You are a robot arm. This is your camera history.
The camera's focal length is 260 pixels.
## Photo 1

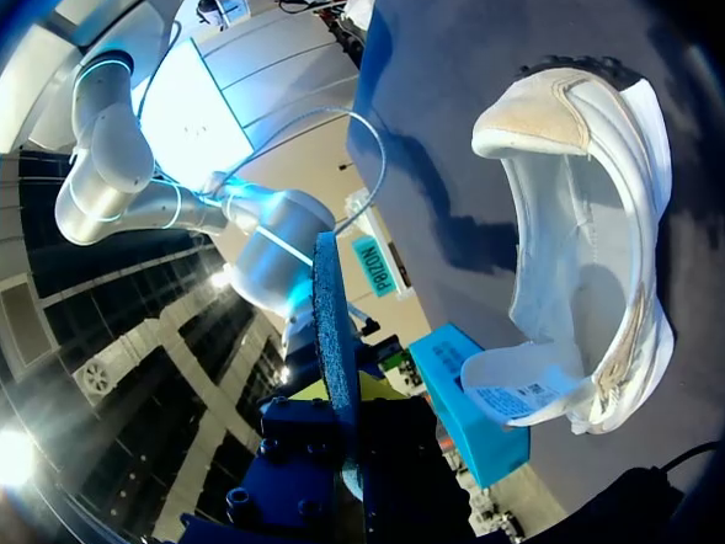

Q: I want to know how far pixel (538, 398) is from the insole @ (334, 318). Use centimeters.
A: Just about 11.8 centimeters.
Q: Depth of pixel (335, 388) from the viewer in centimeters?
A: Depth: 7.4 centimeters.
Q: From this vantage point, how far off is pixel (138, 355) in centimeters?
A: Roughly 306.6 centimeters from the viewpoint.
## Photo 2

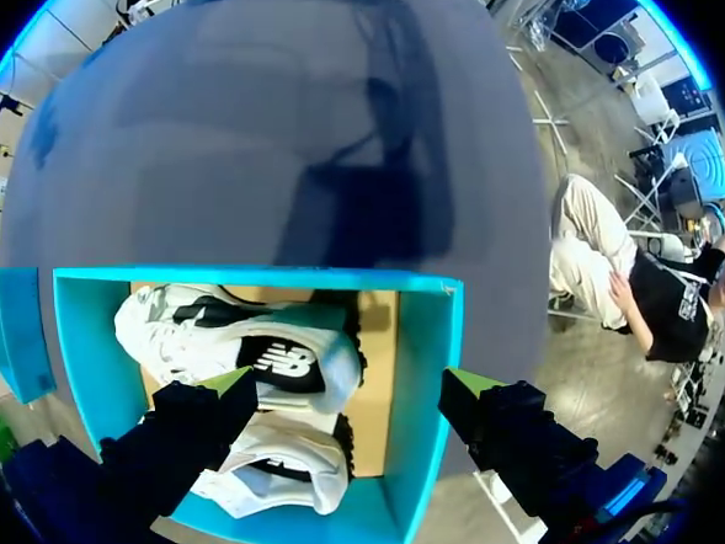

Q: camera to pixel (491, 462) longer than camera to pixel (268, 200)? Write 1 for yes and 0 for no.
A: 0
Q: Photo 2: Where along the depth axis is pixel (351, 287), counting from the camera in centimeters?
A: Close to 14.5 centimeters.
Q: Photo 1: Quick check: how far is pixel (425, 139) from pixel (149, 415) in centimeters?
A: Approximately 497.6 centimeters.
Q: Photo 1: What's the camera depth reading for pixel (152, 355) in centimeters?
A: 337.1 centimeters from the camera.
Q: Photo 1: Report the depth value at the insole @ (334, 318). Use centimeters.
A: The camera is 7.9 centimeters from the insole @ (334, 318).
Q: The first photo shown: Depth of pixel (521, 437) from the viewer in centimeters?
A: The depth is 39.1 centimeters.
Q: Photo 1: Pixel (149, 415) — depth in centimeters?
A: 268.9 centimeters from the camera.
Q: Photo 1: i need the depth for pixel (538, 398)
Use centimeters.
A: 10.3 centimeters, roughly.
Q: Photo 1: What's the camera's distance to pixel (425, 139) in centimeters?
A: Around 35.0 centimeters.
